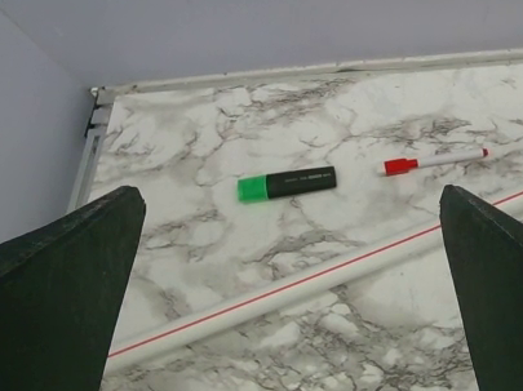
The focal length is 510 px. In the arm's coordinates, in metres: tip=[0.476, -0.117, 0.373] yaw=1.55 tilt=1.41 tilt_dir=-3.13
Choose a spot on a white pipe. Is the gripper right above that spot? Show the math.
White pipe: pixel (400, 247)
Spot straight below the gripper: (375, 352)
Offset right in the picture ≈ 0.030 m
Offset up in the picture ≈ 0.094 m
Picture right, in the arm's axes = (cos(yaw), sin(yaw)) = (cos(1.55), sin(1.55)) = (0.021, 1.000)
Picture up, in the arm's axes = (-sin(yaw), cos(yaw)) = (-1.000, 0.021)
Move = offset right × picture right + offset up × picture up = 0.030 × (0.021, 1.000) + 0.094 × (-1.000, 0.021) = (-0.093, 0.032) m
Target = tip + move = (0.476, -0.117) + (-0.093, 0.032) = (0.383, -0.085) m
Distance to move = √((-0.093)² + 0.032²) = 0.098 m
Lined up (within 0.02 m)? 0.098 ≥ 0.02, so no
